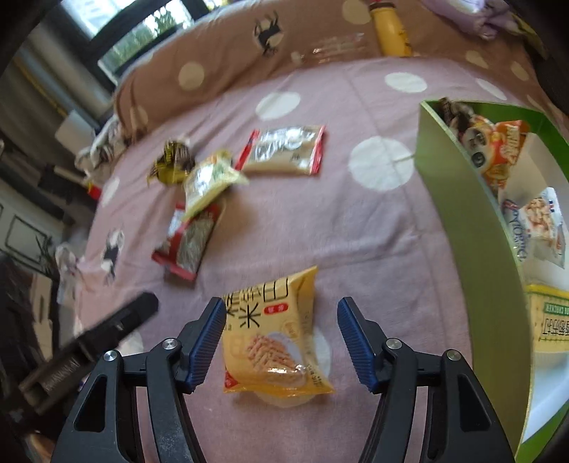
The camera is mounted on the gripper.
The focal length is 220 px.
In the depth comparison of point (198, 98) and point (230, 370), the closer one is point (230, 370).
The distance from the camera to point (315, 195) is 19.2 cm.
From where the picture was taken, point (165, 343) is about 7.2 cm away.
